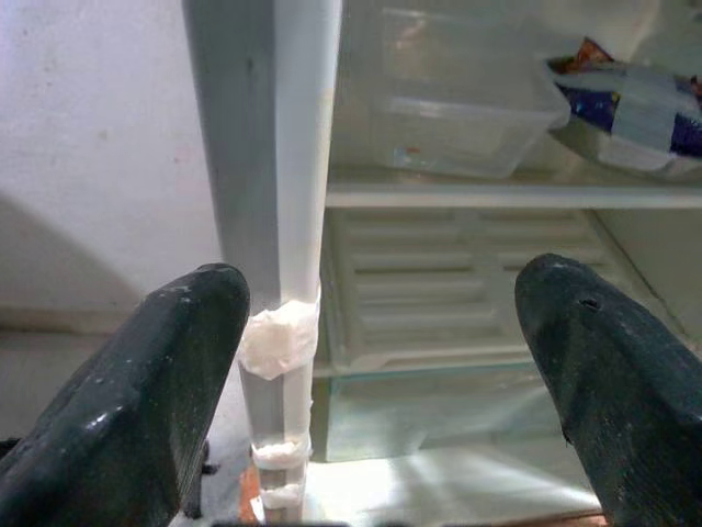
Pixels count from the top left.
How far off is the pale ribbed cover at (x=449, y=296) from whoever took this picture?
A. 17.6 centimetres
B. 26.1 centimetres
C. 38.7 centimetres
C
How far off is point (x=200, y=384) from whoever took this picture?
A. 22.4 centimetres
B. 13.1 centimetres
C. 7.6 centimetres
C
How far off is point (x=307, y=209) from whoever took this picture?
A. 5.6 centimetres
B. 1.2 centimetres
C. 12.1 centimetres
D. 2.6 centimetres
C
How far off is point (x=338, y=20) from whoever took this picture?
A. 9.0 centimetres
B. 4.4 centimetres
A
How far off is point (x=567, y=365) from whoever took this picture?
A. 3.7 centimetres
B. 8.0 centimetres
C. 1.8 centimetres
B
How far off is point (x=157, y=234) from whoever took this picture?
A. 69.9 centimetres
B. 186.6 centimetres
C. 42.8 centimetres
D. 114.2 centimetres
A
